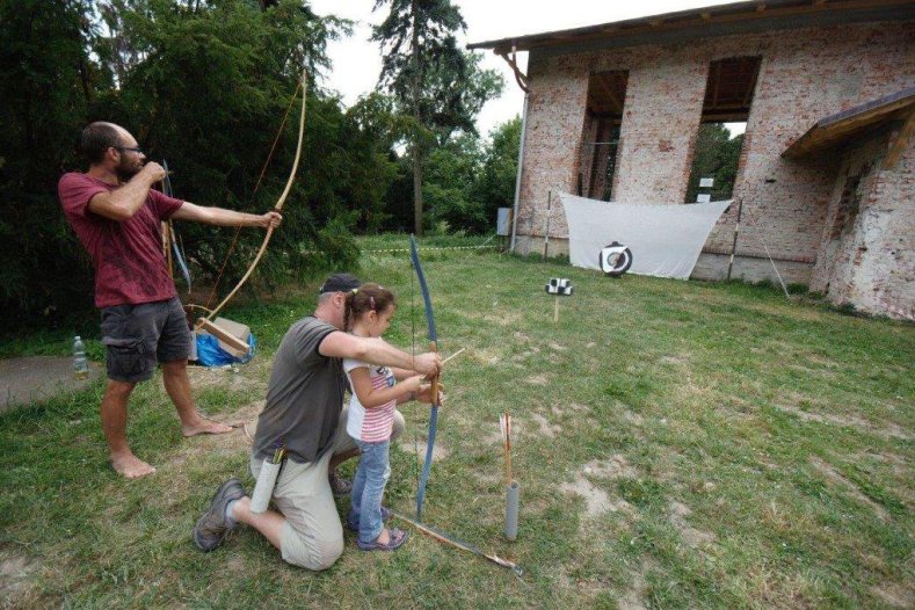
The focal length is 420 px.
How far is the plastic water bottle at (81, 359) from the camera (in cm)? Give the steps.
Opposite edges: (78, 335), (81, 379)
Actual size: about 36.7 cm
Apparent size = sqrt((81 - 78)^2 + (379 - 335)^2) = 44 px
Depth = focal length * actual size / apparent size = 420 * 36.7 / 44 = 350.3 cm
